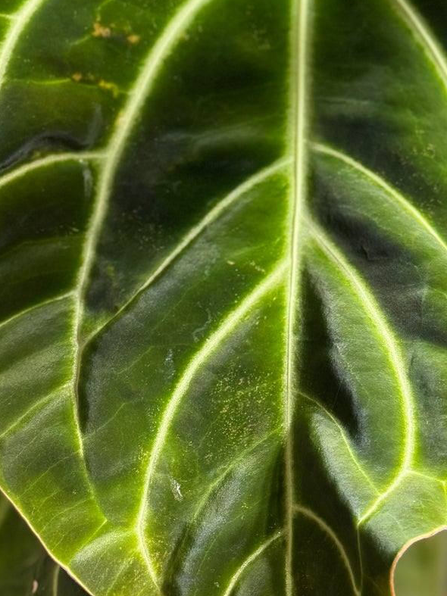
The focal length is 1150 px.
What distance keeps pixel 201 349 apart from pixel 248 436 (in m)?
0.03

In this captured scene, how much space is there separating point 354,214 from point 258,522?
10cm

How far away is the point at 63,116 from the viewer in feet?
1.24

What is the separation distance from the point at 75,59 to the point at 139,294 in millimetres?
81

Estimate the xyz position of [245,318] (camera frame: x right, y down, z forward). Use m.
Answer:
(0.01, 0.01, 0.38)

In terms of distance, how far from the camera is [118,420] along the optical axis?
376 mm

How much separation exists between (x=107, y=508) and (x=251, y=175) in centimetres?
12

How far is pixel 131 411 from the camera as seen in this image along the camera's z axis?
0.38 meters

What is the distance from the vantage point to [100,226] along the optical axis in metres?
0.39

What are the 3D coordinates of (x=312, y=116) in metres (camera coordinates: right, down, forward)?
(0.03, -0.06, 0.39)

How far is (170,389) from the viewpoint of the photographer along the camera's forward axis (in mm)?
379

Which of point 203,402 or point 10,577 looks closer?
point 203,402

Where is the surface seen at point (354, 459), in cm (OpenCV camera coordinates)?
(4, 5, 37)

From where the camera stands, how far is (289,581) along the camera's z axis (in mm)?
363

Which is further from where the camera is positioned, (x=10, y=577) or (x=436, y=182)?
(x=10, y=577)

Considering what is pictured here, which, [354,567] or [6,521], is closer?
[354,567]

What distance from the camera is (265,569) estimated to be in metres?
0.36

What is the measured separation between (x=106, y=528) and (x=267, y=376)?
7cm

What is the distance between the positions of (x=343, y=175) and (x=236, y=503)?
11cm

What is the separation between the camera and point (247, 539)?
37cm

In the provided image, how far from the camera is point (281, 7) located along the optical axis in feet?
1.30
